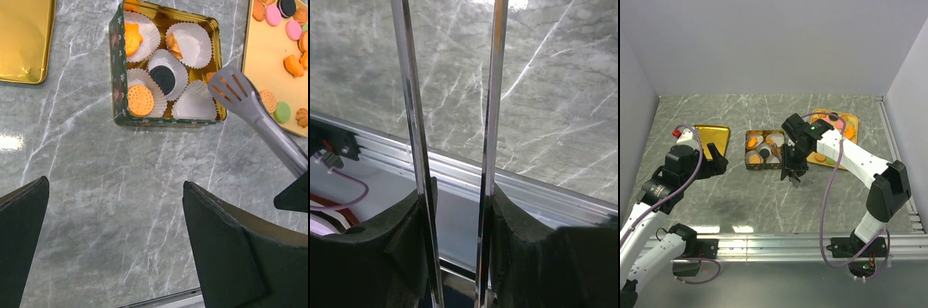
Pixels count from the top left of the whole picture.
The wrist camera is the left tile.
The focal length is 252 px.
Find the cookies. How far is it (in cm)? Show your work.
Pixel: (293, 29)
Endpoints: (289, 21), (298, 39)
Apparent size = sqrt((298 - 289)**2 + (39 - 21)**2) = 20 px
Real size ~ 4.4 cm
Distance = focal length * real size / apparent size = 252 * 4.4 / 20 = 55.4 cm
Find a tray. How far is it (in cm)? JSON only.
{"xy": [267, 58], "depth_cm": 51.6}
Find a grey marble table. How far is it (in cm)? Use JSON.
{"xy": [81, 166], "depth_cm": 35.0}
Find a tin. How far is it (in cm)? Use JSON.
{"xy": [118, 70], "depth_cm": 35.0}
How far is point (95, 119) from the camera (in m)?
0.365
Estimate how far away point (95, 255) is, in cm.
34.7
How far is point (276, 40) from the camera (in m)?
0.531
